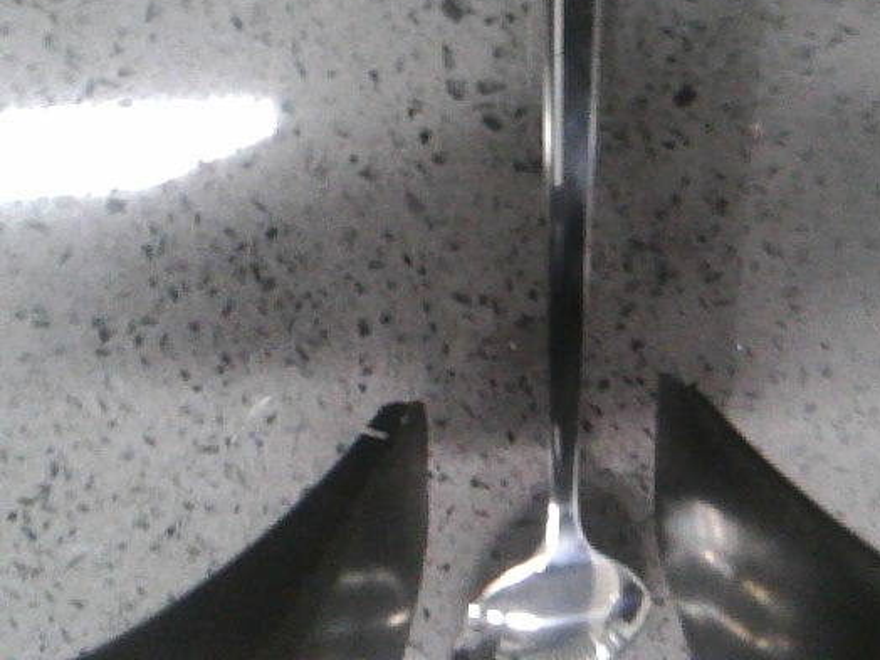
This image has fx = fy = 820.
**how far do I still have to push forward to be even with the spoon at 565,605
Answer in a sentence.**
Depth-wise, along the approach, the spoon at 565,605 lies in front of the fingers by 1.6 centimetres.

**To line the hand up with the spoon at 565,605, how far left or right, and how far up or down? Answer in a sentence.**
Getting the TCP in line with the spoon at 565,605 takes 0.3 centimetres right and 4.1 centimetres down.

